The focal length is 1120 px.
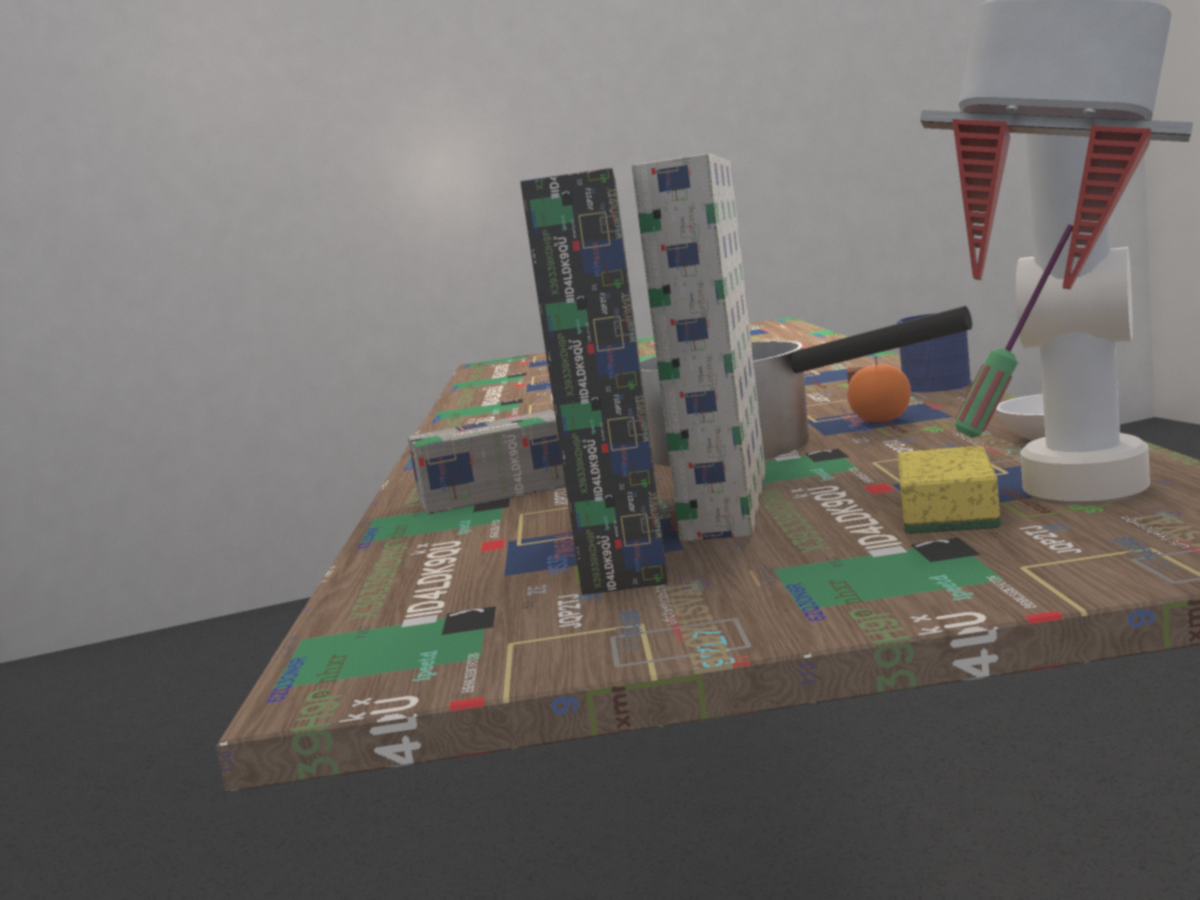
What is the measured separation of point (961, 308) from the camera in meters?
0.980

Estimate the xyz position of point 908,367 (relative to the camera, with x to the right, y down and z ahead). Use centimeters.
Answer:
(35.7, -9.5, 129.5)

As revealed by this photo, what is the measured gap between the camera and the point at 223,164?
12.087ft

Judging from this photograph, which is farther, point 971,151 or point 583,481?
point 583,481

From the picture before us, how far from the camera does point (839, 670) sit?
605 mm

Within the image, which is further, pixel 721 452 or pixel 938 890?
pixel 938 890

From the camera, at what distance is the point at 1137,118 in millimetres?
515

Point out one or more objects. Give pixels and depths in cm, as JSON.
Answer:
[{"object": "box", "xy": [487, 461], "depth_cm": 104.5}]

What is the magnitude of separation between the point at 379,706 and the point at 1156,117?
482.5cm

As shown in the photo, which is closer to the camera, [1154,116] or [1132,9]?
[1132,9]

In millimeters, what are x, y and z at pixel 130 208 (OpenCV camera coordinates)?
(-1520, -782, 3628)

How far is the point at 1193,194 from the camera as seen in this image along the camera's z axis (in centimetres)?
443.3

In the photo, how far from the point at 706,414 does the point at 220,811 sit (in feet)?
6.799

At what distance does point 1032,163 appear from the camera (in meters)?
0.761

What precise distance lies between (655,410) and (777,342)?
0.170 meters

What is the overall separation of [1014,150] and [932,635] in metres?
4.337

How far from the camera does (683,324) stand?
2.636 ft

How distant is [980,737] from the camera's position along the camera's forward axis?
2.332 meters
